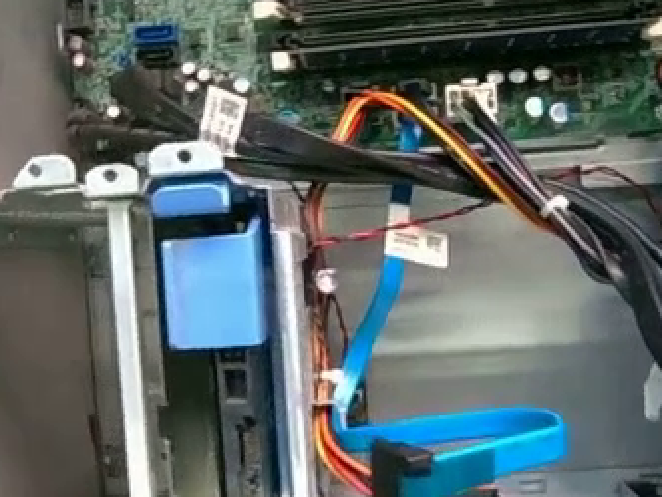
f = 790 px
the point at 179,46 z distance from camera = 32.3 centimetres
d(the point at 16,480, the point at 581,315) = 22.9 centimetres
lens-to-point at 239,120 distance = 25.1 centimetres
